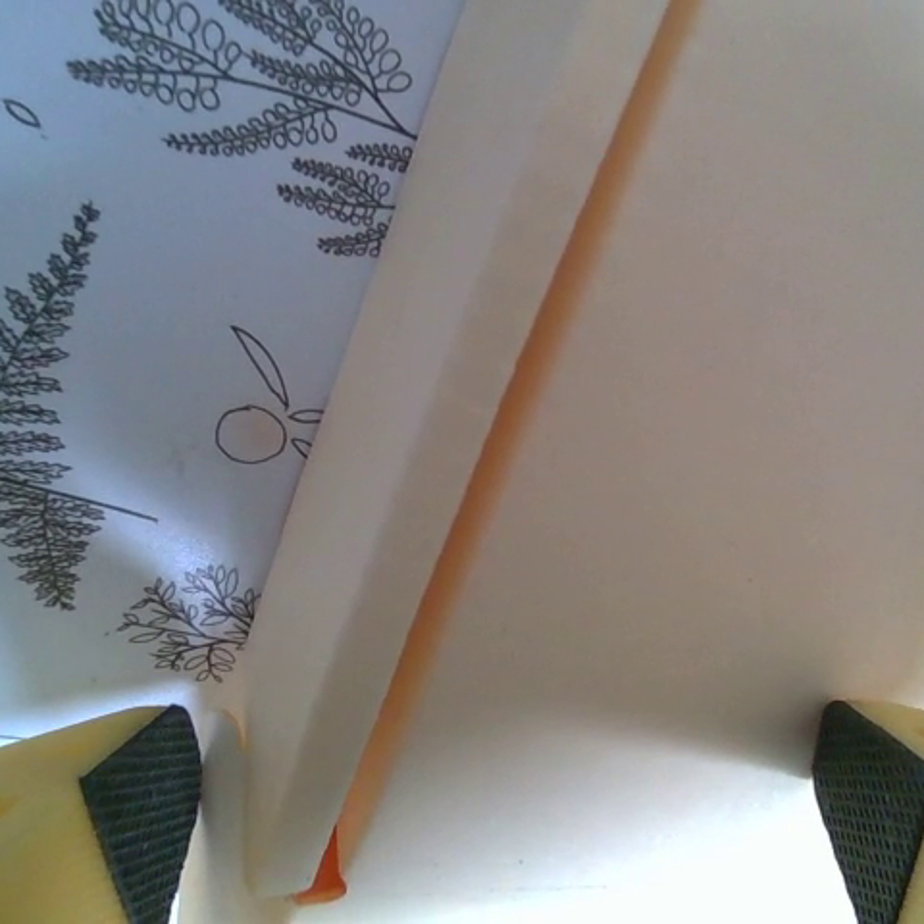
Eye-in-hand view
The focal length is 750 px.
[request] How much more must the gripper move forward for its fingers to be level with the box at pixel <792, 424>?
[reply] around 0.022 m
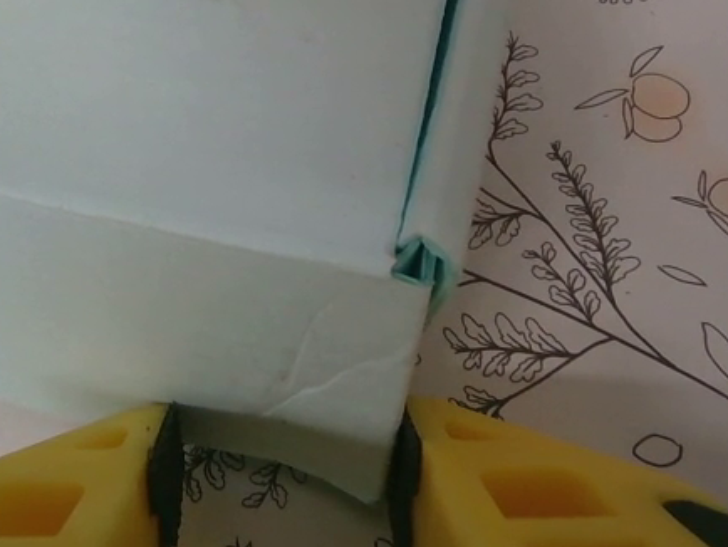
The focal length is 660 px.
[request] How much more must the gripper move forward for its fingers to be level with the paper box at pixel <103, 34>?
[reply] around 0.019 m
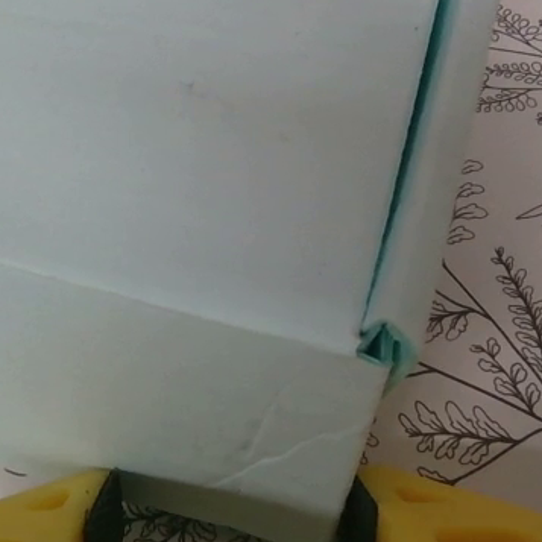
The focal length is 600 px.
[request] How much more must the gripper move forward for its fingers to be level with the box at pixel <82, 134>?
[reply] around 0.012 m
